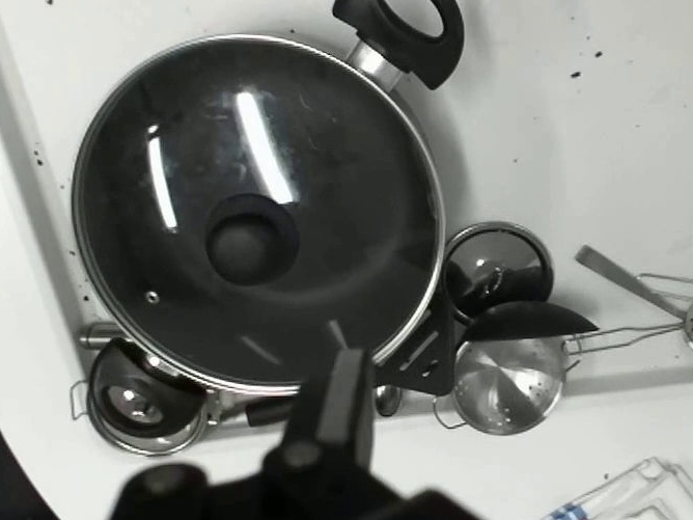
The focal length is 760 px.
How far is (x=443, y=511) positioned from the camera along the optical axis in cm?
9.3

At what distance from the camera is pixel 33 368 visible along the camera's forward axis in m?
0.705

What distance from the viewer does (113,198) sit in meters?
0.550

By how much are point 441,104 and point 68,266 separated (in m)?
0.341

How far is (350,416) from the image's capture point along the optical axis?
0.420ft

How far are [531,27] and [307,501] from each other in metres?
0.519

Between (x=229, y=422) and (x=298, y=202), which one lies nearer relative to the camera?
(x=298, y=202)

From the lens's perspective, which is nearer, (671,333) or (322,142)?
(322,142)

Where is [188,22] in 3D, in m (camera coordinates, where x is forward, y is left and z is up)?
(0.582, 0.113, 0.173)

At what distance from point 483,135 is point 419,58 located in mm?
132

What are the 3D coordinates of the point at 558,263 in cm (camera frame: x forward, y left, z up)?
(59.8, -17.0, -0.2)

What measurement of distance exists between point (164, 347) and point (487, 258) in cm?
25.3

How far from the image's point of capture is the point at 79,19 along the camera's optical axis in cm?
59.1

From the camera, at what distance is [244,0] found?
0.570 metres

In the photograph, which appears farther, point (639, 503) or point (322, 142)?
point (639, 503)

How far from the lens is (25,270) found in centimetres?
67.3

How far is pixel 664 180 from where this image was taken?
0.572 meters

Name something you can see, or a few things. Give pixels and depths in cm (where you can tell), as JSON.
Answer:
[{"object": "metal bowl", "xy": [505, 386], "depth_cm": 57.5}, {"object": "glass lid", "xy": [329, 139]}, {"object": "shiny little lid", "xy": [499, 260], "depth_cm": 59.9}]
